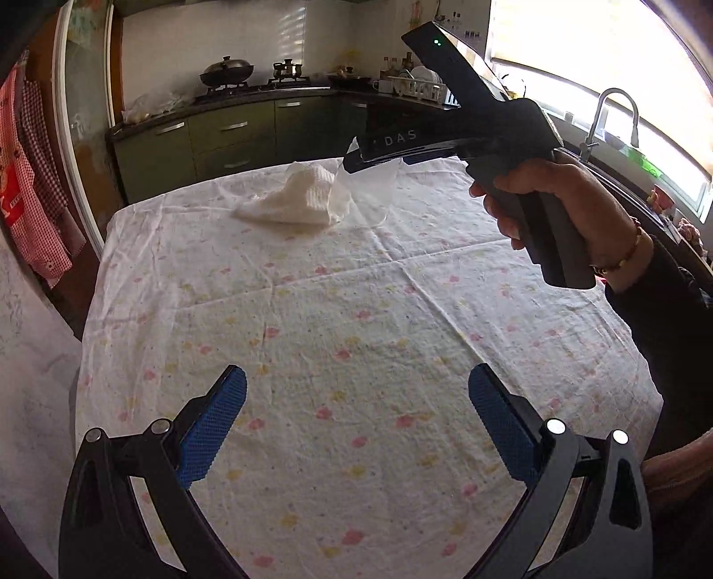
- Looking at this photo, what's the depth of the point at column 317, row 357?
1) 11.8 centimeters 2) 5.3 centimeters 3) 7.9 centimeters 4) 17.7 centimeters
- 4)
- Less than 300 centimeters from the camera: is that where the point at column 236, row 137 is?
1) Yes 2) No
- 1)
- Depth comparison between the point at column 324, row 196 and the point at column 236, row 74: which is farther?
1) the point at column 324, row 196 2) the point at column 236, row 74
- 2)
